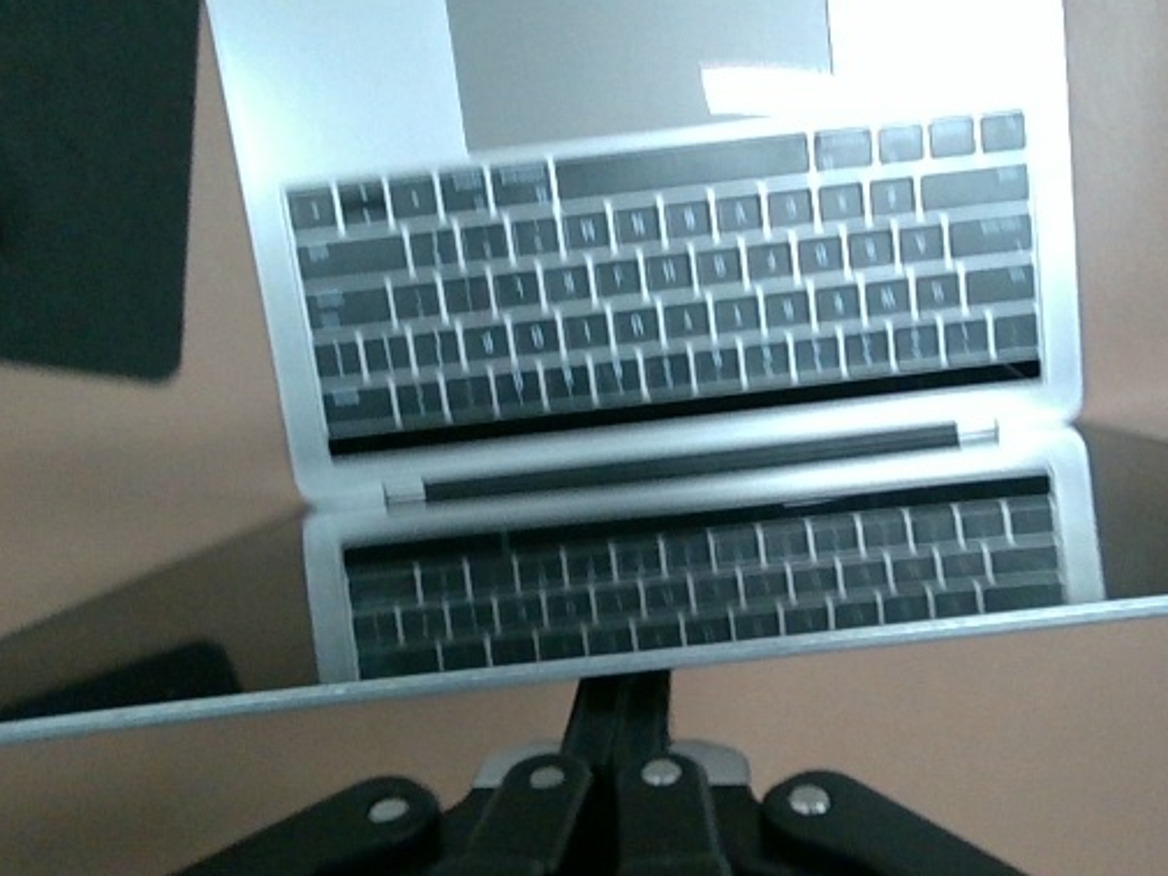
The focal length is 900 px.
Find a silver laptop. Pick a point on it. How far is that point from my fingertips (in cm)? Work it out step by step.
Where the fingertips would meet: at (628, 707), depth: about 16.4 cm
Silver laptop: at (660, 202), depth: about 32.9 cm
Ahead = object depth - fingertip depth = 32.9 - 16.4 = 16.5 cm
Right of the fingertips: about 0.1 cm
Down from the fingertips: about -12.3 cm
Total distance = sqrt(ahead^2 + right^2 + down^2) = sqrt(16.5^2 + 0.1^2 + (-12.3)^2) = 20.6 cm
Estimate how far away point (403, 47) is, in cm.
32.1
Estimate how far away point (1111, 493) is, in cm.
34.2
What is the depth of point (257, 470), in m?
0.35
